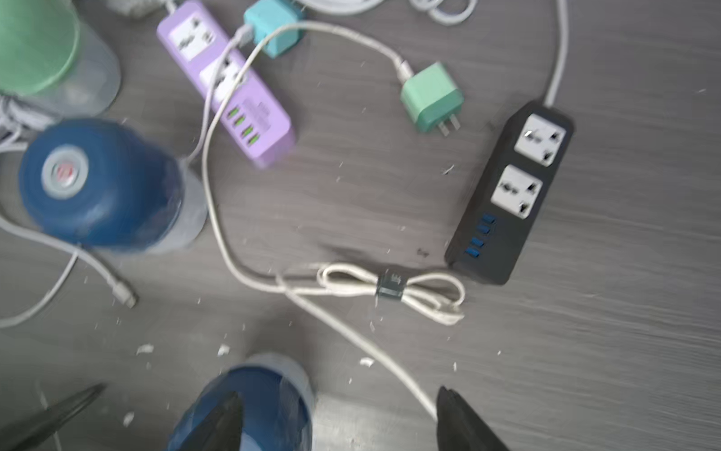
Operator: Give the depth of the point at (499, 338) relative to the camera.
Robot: ~0.286 m.
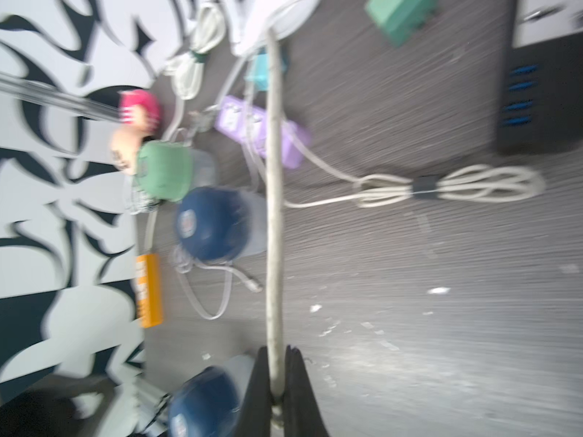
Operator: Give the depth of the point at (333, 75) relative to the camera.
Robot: ~0.294 m.
